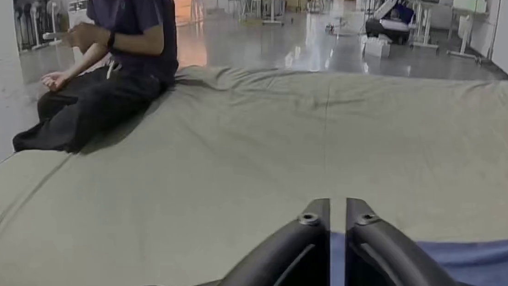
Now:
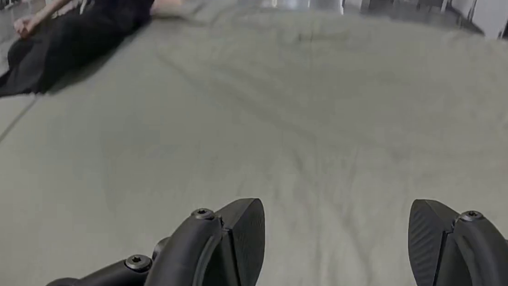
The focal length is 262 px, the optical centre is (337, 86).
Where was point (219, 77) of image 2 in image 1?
[239, 147]
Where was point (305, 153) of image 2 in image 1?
hidden
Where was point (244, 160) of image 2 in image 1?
[260, 228]
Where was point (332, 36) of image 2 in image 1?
[347, 99]
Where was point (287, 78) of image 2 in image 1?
[302, 148]
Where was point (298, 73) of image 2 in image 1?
[313, 142]
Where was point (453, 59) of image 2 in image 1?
[466, 114]
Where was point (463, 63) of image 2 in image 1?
[476, 117]
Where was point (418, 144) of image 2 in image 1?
[423, 209]
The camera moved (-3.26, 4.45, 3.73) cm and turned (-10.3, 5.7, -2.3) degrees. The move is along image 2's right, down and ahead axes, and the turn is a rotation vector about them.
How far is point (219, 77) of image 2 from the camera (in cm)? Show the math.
In image 1: (239, 147)
Lens distortion: too large to triangulate
Depth ≈ 48.7 cm
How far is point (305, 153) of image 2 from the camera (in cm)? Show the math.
In image 1: hidden, so can't triangulate
Depth ≈ 35.4 cm
